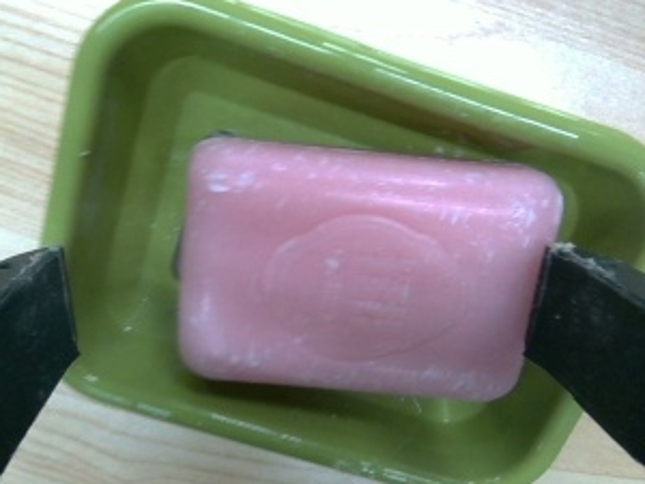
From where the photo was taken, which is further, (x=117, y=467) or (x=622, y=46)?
(x=117, y=467)

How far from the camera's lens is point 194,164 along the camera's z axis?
82 millimetres

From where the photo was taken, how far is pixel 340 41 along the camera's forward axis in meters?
0.085

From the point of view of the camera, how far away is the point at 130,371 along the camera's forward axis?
0.108 metres

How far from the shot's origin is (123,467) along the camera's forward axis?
15.3 cm

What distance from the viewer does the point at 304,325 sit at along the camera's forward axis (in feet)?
0.294

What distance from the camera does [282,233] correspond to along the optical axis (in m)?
0.082

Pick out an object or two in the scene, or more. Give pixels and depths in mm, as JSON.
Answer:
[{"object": "green soap dish", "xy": [132, 119], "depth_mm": 100}]

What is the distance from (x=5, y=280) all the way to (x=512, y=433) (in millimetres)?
118

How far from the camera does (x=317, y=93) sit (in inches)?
4.09

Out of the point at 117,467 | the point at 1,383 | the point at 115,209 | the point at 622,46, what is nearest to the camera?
the point at 1,383

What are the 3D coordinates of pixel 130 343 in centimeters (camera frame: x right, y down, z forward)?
(-5.0, 2.6, 11.7)

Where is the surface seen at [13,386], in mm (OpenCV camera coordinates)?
(-43, 20, 61)

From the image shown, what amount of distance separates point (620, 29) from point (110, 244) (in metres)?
0.138

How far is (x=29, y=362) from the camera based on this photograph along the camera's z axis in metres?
0.065

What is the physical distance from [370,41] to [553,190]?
0.061m

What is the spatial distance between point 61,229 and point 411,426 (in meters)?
0.099

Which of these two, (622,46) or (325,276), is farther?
(622,46)
